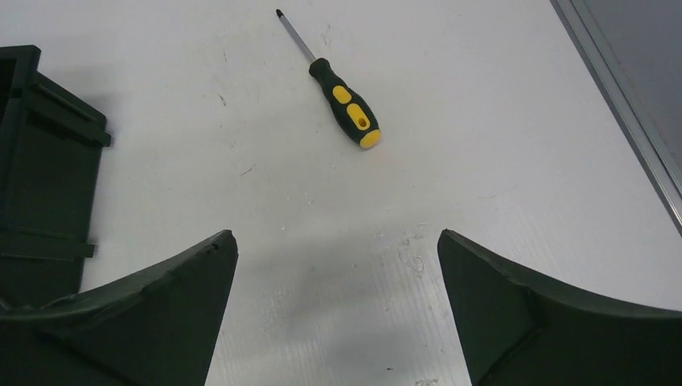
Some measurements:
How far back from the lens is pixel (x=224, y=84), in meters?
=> Around 0.292 meters.
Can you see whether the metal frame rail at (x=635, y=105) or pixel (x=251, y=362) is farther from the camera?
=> Farther: the metal frame rail at (x=635, y=105)
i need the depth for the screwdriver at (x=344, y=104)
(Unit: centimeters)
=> Somewhere near 25.2 centimeters.
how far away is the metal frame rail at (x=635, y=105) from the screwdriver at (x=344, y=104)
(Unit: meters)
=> I'd say 0.230 meters.
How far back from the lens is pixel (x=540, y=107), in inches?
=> It's 10.7 inches away.
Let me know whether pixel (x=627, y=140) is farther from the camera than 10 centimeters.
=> yes
